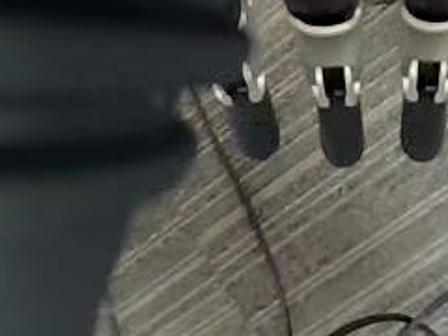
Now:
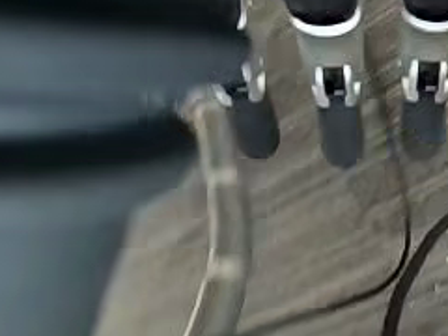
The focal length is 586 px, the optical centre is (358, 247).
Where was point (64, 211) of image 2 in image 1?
on the gripper
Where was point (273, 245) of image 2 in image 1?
out of view
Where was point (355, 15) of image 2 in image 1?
on the gripper
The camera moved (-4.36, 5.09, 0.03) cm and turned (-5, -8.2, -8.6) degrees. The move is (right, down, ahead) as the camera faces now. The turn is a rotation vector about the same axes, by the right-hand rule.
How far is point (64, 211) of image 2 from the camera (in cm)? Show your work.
Match in image 1: it moves with the camera, so can't triangulate
Depth by eye ~ 6.1 cm
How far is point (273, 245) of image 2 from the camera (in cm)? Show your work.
Match in image 1: out of view, so can't triangulate
Depth by eye ~ 70.0 cm
